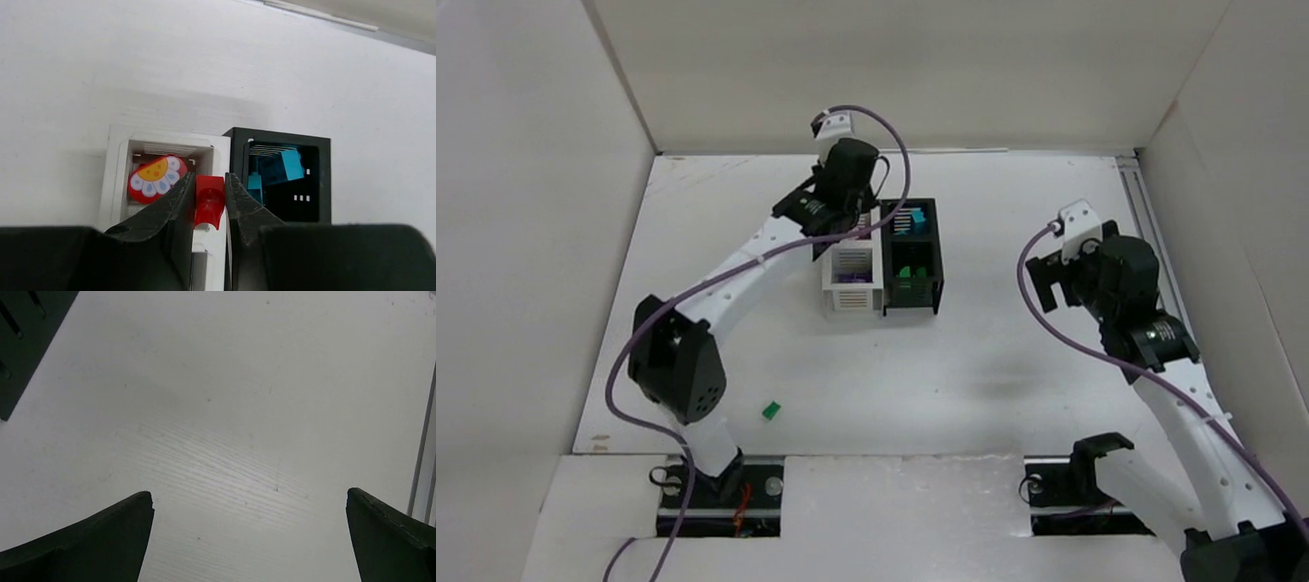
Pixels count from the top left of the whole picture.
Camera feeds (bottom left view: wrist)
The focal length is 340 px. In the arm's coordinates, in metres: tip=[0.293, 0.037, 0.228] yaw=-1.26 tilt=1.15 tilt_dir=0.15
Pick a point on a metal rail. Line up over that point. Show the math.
Metal rail: at (429, 434)
Spot straight below the gripper: (189, 521)
Gap right in the picture: about 0.335 m
Gap up in the picture: about 0.122 m
Picture right, in the arm's axes = (cos(yaw), sin(yaw)) = (cos(-1.26), sin(-1.26)) = (0.306, -0.952)
Picture up, in the arm's axes = (-sin(yaw), cos(yaw)) = (0.952, 0.306)
Move = gap right * picture right + gap up * picture up = 0.335 * (0.306, -0.952) + 0.122 * (0.952, 0.306) = (0.219, -0.282) m
Target = tip + move = (0.293, 0.037) + (0.219, -0.282) = (0.512, -0.245) m
Distance to move = sqrt(0.219^2 + (-0.282)^2) = 0.357 m
Lined up before the move (within 0.02 m)? 0.357 >= 0.02, so no
